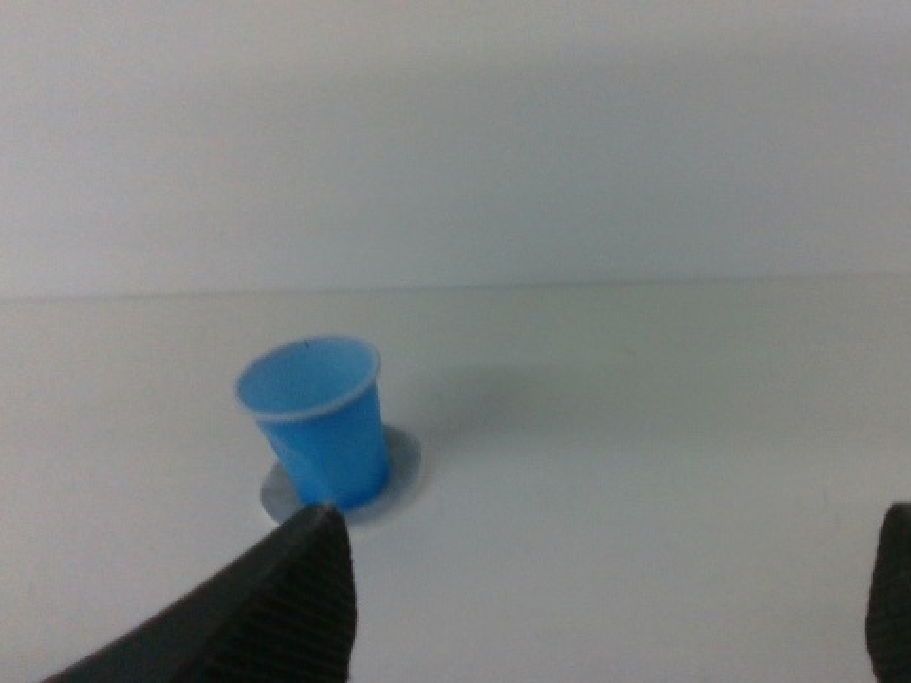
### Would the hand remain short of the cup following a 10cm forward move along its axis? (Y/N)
Y

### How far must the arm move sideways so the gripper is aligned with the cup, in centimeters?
left 12

